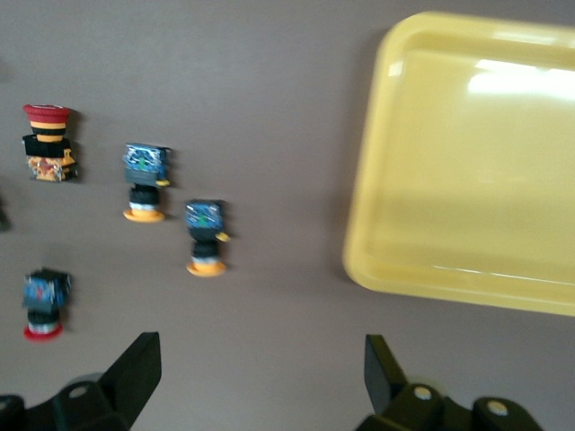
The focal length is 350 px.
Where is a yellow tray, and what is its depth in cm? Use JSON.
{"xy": [466, 162], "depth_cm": 35.4}
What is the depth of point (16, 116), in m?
0.367
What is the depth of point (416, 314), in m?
0.402
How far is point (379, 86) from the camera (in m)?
0.318
